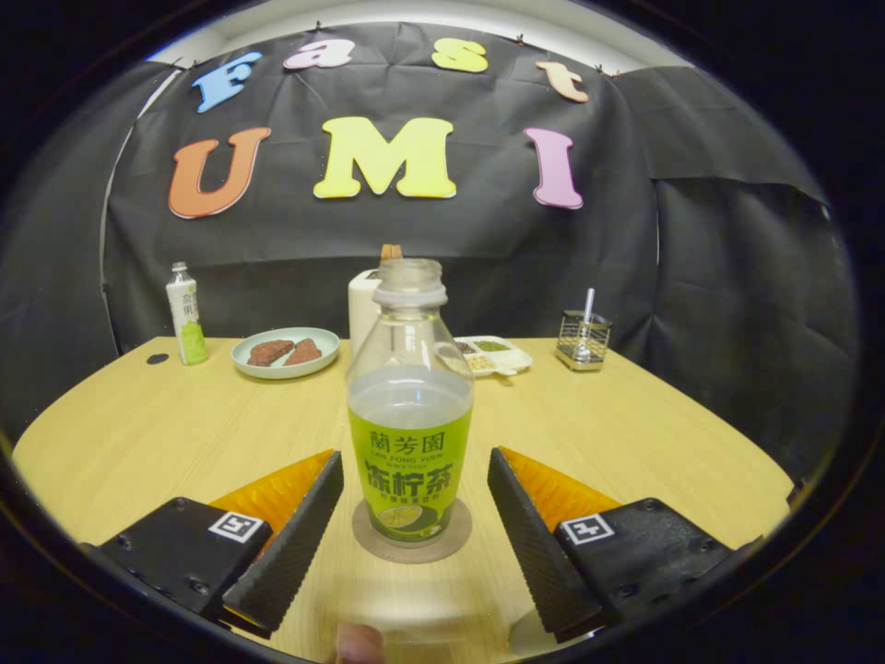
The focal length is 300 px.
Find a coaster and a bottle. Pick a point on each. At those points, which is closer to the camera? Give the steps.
Coaster: at (448, 542), depth ≈ 16.3 cm
Bottle: at (411, 381), depth ≈ 12.5 cm
Depths: 12.5 < 16.3
Closer to the camera: bottle
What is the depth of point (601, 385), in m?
0.416
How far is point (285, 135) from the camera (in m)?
0.537
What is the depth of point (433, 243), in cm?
65.9
